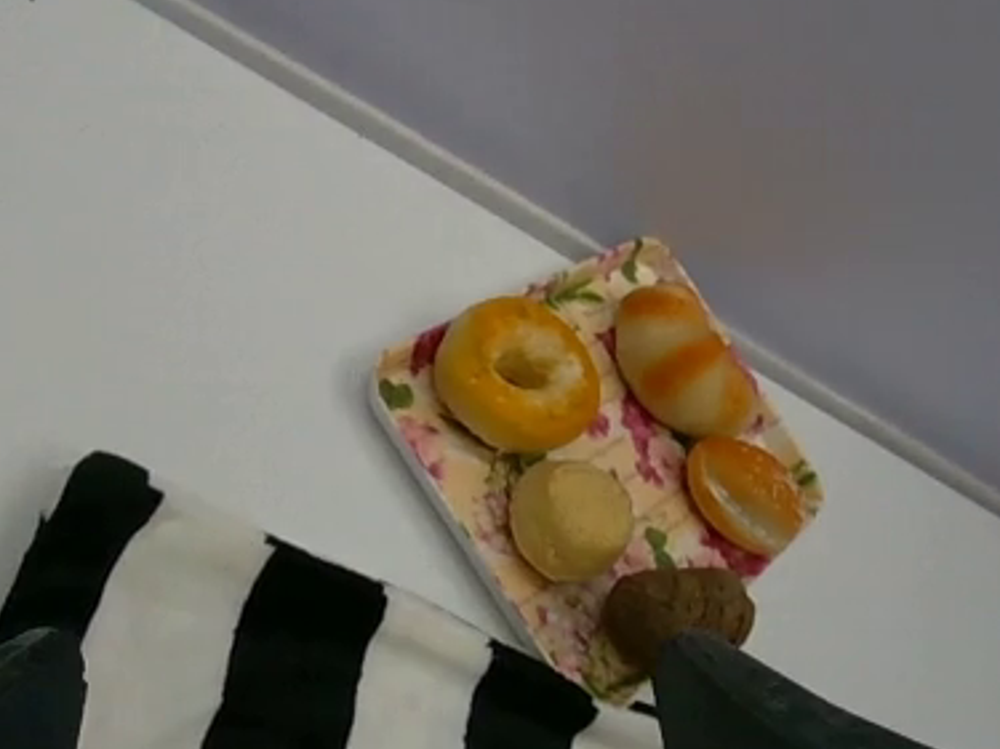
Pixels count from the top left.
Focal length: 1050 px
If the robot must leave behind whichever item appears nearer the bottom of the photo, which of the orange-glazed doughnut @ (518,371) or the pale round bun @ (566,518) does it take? The orange-glazed doughnut
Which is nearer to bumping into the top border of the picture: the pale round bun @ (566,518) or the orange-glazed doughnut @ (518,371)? The orange-glazed doughnut
